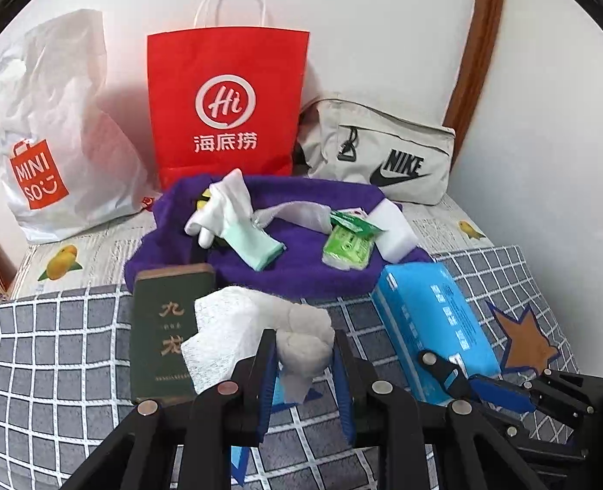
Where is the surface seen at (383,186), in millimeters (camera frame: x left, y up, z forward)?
(-150, 109, 462)

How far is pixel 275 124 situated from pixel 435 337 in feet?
1.172

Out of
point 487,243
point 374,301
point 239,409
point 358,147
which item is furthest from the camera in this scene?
point 487,243

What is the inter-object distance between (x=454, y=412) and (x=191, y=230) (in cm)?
28.2

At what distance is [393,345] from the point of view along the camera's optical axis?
10.38 inches

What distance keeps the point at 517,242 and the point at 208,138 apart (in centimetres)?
72.2

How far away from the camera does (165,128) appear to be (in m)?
0.332

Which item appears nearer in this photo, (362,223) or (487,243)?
(362,223)

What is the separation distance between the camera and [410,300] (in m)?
0.245

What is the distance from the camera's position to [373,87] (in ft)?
1.688

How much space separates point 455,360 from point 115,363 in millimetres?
318

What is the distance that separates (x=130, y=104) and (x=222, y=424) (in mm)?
516

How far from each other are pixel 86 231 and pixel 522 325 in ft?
2.353

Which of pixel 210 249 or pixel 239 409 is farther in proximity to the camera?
pixel 210 249

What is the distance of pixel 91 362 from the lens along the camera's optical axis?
18.4cm

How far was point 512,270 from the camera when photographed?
0.396 meters

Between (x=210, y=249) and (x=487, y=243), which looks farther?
(x=487, y=243)

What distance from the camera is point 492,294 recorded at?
347mm

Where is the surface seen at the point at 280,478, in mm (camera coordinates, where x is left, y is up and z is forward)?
(18, -184, 150)

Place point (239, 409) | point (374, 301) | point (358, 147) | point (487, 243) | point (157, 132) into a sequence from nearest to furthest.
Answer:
point (239, 409), point (374, 301), point (157, 132), point (358, 147), point (487, 243)

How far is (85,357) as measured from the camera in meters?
0.185

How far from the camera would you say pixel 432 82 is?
538mm

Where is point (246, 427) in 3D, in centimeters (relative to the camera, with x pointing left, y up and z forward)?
(1.6, -5.0, 6.0)
